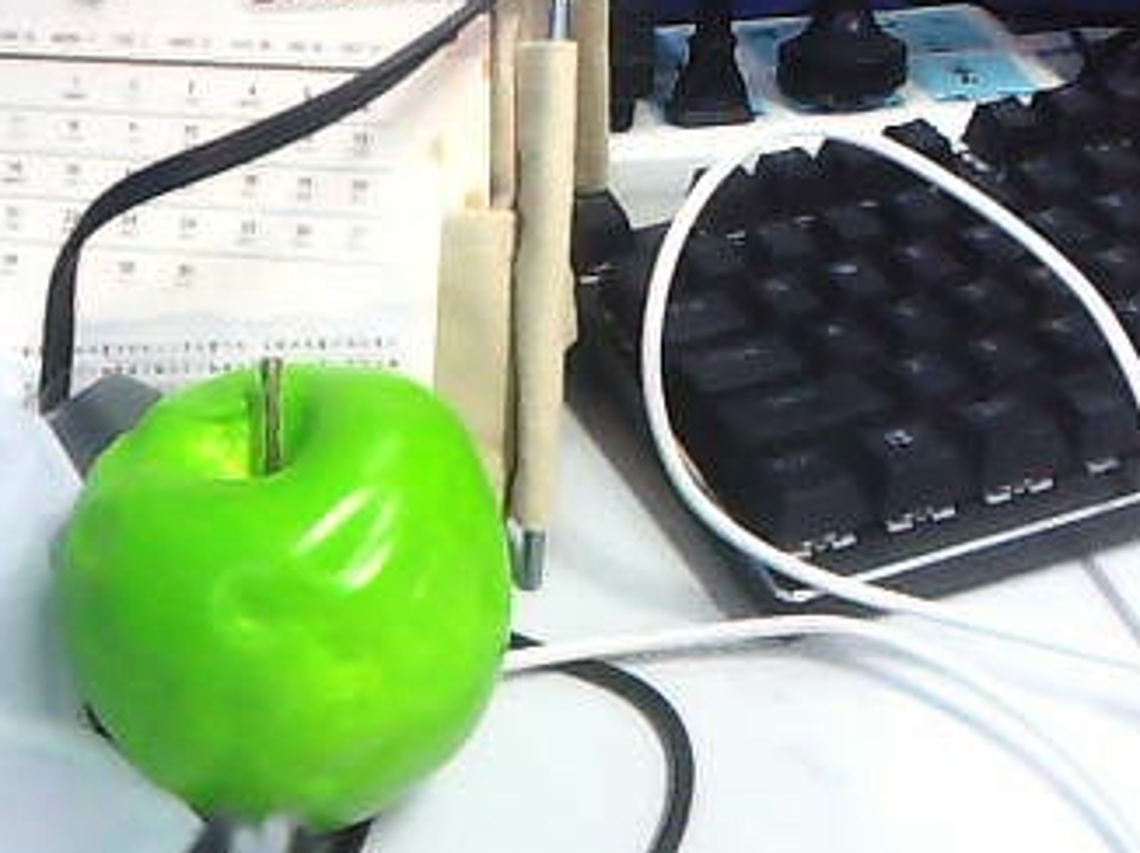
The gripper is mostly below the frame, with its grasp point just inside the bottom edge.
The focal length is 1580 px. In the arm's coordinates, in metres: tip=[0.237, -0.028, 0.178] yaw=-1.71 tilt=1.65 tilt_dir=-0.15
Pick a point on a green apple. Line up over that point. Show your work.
Green apple: pixel (281, 585)
Going straight down, the gripper lands: below the picture
Error right in the picture ≈ -0.020 m
Error up in the picture ≈ 0.136 m
Picture right, in the arm's axes = (cos(yaw), sin(yaw)) = (cos(-1.71), sin(-1.71)) = (-0.139, -0.990)
Picture up, in the arm's axes = (-sin(yaw), cos(yaw)) = (0.990, -0.139)
Move = error right × picture right + error up × picture up = -0.020 × (-0.139, -0.990) + 0.136 × (0.990, -0.139) = (0.137, 0.001) m
New position = tip + move = (0.237, -0.028) + (0.137, 0.001) = (0.374, -0.027) m
Distance to move = √(0.137² + 0.001²) = 0.137 m
Lined up before the move (within 0.02 m)? 0.137 ≥ 0.02, so no
